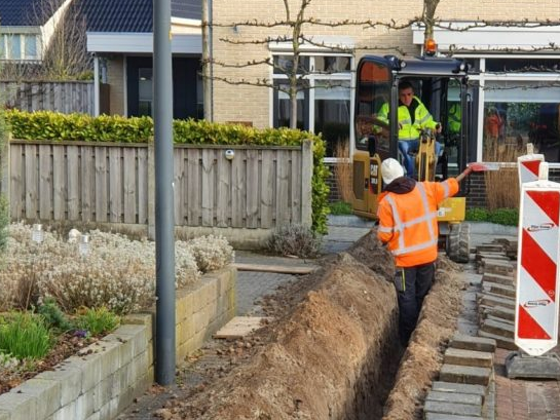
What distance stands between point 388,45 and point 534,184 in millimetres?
14023

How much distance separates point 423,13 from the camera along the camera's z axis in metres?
20.9

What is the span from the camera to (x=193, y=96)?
2645cm

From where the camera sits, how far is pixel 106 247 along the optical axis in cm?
1004

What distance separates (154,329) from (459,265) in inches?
280

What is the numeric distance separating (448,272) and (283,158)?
10.1 ft

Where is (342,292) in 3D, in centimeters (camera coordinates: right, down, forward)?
(56, 74, 985)

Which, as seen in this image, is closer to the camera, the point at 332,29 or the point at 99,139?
the point at 99,139

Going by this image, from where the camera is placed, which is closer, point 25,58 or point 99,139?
point 99,139

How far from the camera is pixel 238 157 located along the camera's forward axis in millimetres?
15318

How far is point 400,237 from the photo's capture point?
33.2ft

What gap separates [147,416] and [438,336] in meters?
2.83

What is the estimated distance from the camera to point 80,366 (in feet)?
22.7

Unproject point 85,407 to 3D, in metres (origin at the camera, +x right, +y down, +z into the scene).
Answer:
(-1.24, 1.26, 7.01)

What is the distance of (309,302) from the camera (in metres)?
8.66

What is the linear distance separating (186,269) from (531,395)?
3.21 meters

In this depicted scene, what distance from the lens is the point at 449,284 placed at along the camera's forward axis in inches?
493

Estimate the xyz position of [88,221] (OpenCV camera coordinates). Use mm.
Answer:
(-2721, 161, 15696)

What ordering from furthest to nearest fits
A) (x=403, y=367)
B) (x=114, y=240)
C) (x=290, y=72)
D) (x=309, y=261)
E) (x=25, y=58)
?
(x=25, y=58) > (x=290, y=72) > (x=309, y=261) > (x=114, y=240) > (x=403, y=367)

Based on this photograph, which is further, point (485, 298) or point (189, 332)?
point (485, 298)

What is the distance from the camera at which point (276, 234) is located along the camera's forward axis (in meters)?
15.1

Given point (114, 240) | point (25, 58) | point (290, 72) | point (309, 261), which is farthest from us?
point (25, 58)

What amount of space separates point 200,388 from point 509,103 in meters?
14.9
